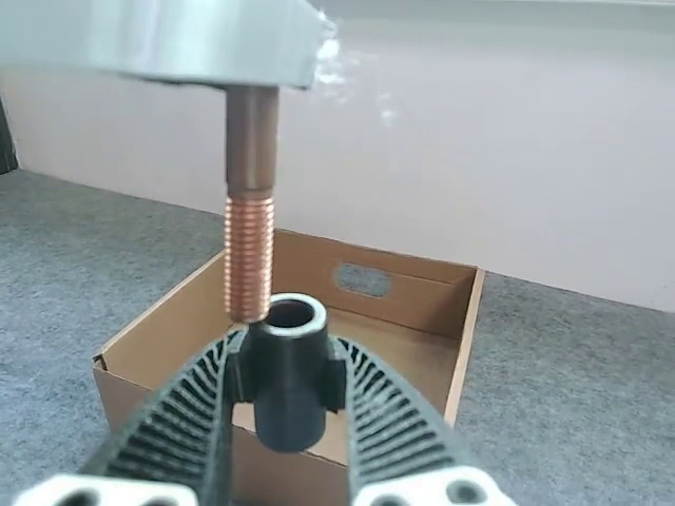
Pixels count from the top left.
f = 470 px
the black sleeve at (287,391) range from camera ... 0.108 meters
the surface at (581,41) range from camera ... 0.367 meters
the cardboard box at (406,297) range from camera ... 0.388 meters
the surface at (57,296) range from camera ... 0.441 meters
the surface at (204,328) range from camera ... 0.347 meters
